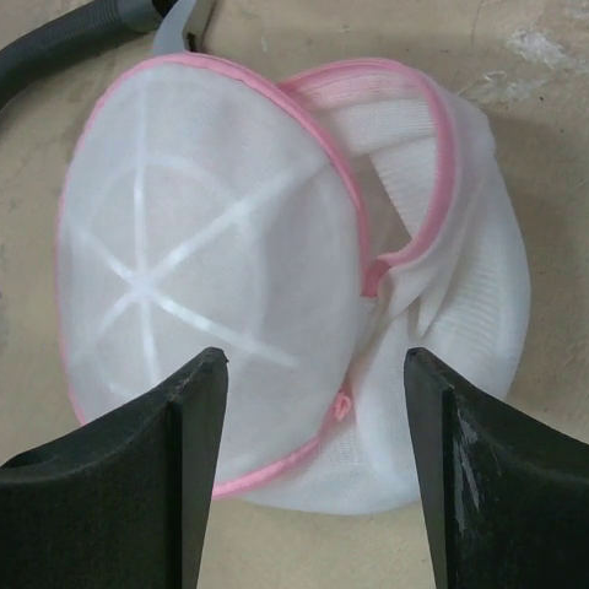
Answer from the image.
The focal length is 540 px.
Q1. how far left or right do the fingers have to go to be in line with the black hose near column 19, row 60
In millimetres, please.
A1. left 190

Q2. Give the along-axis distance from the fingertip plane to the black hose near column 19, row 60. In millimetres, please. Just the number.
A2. 248

